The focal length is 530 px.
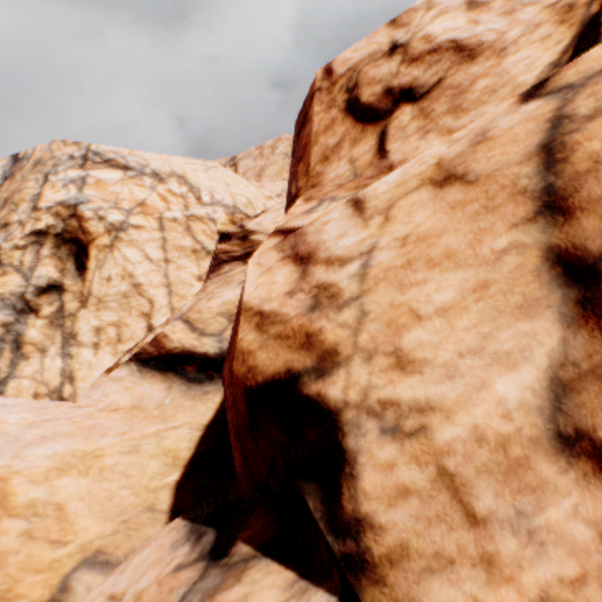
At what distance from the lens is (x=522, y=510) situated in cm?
237

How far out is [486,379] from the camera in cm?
269

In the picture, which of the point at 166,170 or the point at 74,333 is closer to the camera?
the point at 74,333

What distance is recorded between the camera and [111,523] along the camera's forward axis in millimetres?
5620

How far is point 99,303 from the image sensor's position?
1791cm

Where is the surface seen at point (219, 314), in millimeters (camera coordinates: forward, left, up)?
(7802, 1149, -202)

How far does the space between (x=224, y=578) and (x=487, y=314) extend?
226cm

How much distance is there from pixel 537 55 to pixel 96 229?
54.8 ft

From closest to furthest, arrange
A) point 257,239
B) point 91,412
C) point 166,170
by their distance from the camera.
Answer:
point 91,412, point 257,239, point 166,170

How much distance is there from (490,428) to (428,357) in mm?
527

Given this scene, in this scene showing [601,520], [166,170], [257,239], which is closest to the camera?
[601,520]

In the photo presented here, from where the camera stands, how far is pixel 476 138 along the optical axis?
3668mm

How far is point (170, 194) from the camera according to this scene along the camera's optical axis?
19.8 m

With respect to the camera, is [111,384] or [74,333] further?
[74,333]

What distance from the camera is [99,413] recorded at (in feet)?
23.6

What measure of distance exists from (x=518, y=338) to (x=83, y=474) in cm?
511

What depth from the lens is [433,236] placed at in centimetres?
326

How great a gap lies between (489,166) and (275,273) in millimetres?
1786

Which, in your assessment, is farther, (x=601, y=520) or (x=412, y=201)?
(x=412, y=201)

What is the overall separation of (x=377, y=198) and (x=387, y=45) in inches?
142

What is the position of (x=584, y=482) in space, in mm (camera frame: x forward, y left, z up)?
(2281, -1298, -828)

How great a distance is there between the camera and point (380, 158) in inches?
224

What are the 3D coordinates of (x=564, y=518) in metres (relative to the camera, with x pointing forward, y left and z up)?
(2.27, -1.20, -0.98)
